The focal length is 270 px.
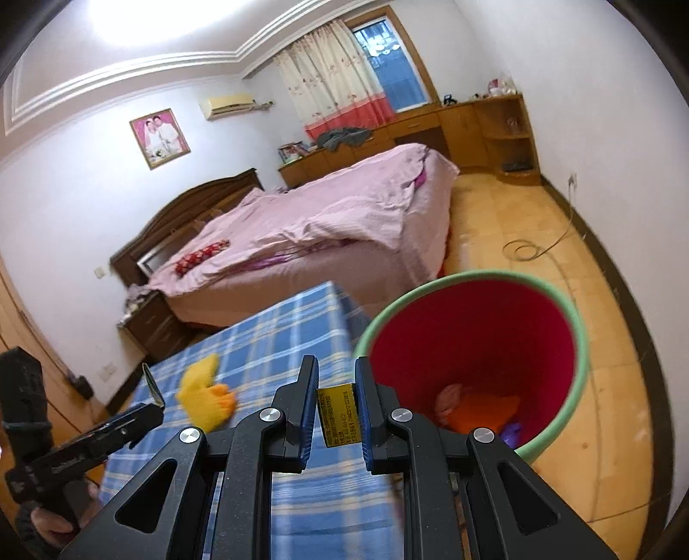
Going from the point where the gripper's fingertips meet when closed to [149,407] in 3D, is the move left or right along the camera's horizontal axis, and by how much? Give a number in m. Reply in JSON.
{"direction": "left", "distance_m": 0.144}

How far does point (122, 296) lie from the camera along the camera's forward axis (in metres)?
1.715

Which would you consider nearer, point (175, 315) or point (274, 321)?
point (274, 321)

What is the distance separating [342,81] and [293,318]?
342.1 cm

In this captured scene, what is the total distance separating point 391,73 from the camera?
7.881 feet

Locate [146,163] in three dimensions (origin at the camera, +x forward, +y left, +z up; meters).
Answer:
(1.865, 1.877, 1.291)

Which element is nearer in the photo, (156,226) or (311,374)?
(311,374)

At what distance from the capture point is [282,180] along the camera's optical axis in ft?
11.542

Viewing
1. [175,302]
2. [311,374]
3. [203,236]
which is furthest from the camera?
[203,236]

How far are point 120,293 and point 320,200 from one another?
183.3 cm

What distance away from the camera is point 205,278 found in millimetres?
1396

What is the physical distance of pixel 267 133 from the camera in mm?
3275

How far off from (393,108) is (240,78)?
7.555 feet

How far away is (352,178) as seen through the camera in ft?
5.383

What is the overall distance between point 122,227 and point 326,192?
1.835 metres

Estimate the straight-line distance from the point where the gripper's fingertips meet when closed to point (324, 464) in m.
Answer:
0.152

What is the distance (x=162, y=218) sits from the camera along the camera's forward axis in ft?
6.653

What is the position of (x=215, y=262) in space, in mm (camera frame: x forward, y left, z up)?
(1423, 708, 190)

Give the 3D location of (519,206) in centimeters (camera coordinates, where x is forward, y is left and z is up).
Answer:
(152.6, -130.6, 63.9)

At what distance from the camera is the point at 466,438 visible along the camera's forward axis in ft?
0.230

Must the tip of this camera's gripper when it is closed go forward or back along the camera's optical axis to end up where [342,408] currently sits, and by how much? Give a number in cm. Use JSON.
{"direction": "back", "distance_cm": 2.5}

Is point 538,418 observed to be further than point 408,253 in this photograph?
No

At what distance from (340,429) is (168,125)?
3.251 m

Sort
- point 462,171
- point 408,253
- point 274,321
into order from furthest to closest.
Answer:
point 462,171 > point 408,253 > point 274,321

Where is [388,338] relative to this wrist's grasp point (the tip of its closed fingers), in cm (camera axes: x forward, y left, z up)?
(18.7, -5.9, -1.7)

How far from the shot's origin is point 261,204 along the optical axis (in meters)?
2.551

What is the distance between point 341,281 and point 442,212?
807 millimetres
